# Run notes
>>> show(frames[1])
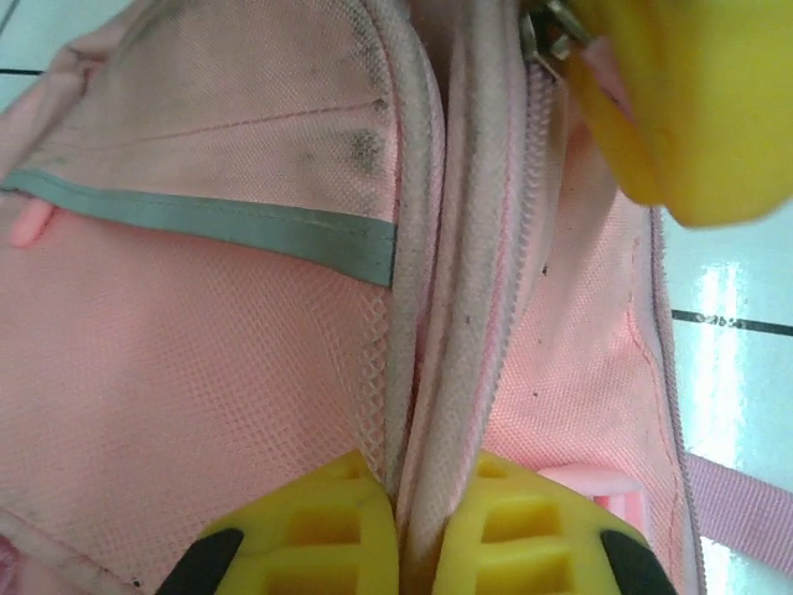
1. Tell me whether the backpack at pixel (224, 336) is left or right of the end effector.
left
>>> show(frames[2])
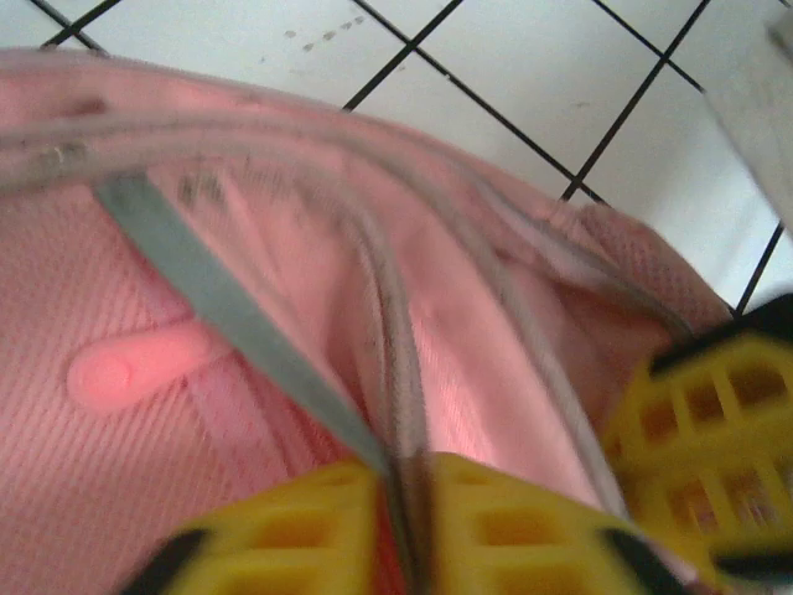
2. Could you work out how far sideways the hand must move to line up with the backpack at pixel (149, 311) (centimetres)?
left 7.3 cm
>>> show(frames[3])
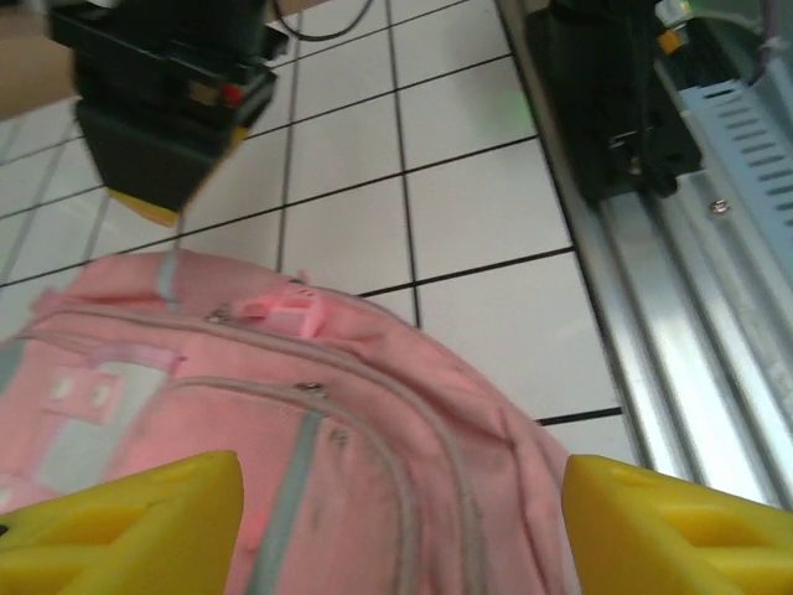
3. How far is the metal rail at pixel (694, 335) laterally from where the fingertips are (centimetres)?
right 15.0 cm
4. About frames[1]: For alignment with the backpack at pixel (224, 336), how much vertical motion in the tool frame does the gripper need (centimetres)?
up 0.6 cm
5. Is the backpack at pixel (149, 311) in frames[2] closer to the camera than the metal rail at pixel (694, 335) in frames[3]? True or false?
true
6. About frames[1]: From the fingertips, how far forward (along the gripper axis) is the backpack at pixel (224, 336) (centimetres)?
roughly 4.2 cm
